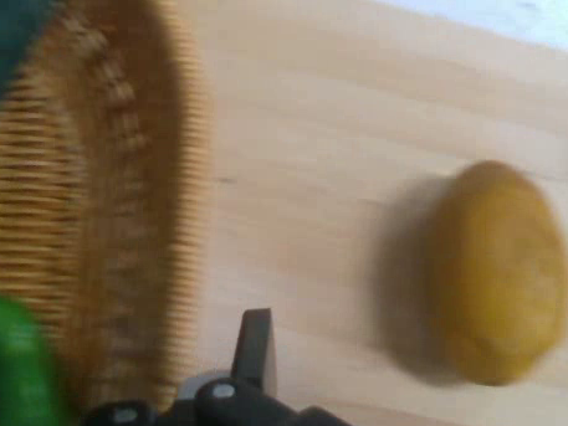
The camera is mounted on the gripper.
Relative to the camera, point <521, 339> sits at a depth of 11.1 inches.
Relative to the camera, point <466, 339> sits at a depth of 11.4 inches.
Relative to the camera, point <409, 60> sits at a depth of 14.2 inches.
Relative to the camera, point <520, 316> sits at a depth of 11.1 inches.
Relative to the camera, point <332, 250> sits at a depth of 12.9 inches.
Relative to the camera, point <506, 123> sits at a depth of 14.2 inches.
